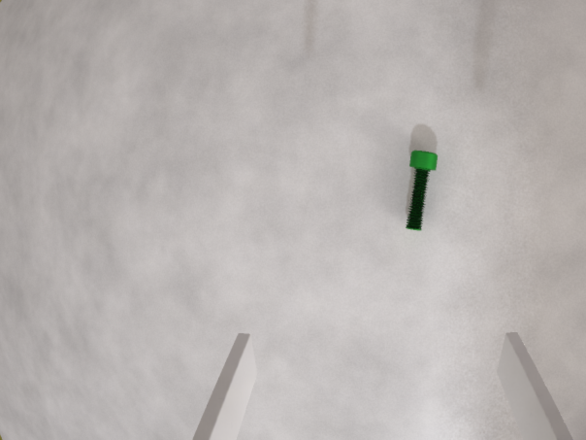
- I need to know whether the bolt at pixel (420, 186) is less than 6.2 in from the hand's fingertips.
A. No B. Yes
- B
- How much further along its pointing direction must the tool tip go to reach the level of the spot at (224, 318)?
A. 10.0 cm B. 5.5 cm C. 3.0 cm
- A
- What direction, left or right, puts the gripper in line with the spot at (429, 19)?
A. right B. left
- A
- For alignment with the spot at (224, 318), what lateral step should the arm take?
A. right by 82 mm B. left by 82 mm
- B
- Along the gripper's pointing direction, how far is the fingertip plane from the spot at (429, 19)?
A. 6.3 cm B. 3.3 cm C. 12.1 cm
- C
